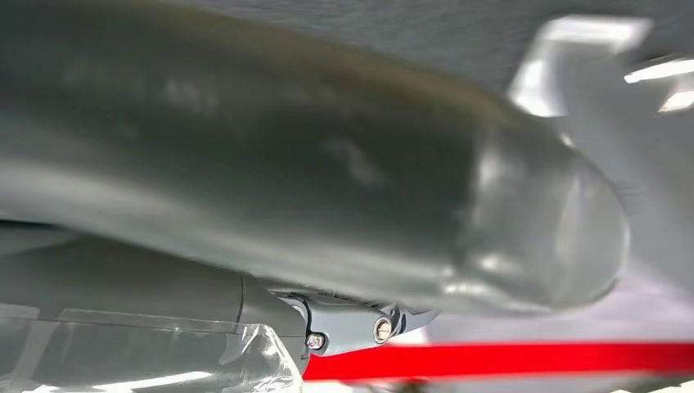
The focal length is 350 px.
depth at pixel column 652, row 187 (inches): 31.4
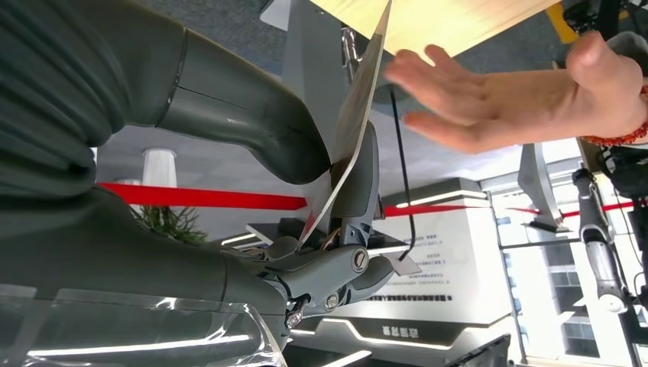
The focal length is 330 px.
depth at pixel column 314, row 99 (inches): 47.4
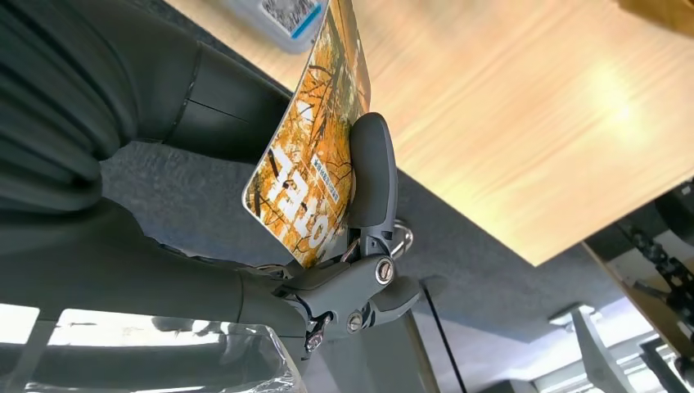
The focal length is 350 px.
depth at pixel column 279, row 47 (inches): 7.5
